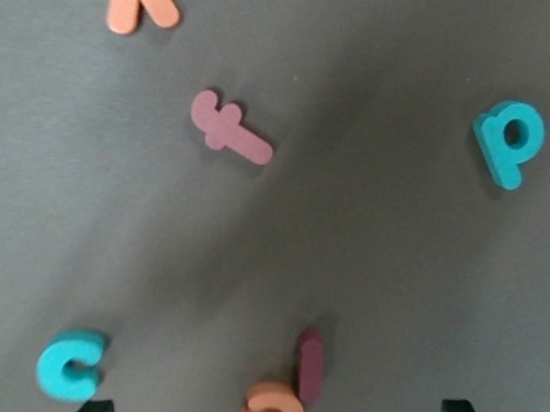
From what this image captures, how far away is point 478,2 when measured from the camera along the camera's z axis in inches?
8.10

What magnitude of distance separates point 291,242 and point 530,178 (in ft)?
0.330

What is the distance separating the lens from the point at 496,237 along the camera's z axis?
0.752 ft

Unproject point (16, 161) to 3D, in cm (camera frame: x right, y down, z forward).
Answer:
(-8.8, -1.5, 20.0)

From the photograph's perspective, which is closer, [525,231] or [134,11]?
[134,11]

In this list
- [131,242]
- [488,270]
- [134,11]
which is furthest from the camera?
[488,270]

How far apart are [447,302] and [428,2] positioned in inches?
4.70

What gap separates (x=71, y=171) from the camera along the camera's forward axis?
0.203m

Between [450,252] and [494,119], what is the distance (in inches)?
2.20

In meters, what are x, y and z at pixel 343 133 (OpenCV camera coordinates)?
(0.026, -0.027, 0.211)

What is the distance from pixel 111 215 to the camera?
0.683 ft

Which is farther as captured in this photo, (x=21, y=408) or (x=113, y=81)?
(x=21, y=408)

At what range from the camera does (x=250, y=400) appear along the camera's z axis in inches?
8.91

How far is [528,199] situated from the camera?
227 millimetres

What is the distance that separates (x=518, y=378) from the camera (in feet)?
0.810

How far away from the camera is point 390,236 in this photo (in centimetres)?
22.3

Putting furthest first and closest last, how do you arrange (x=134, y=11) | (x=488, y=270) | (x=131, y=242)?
(x=488, y=270)
(x=131, y=242)
(x=134, y=11)

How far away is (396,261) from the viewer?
0.226 meters

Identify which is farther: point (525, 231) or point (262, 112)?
point (525, 231)

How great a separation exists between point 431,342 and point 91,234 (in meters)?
0.142

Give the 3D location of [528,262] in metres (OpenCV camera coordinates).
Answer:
(0.107, 0.024, 0.234)

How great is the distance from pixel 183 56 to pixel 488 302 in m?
0.158

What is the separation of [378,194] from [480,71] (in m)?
0.061
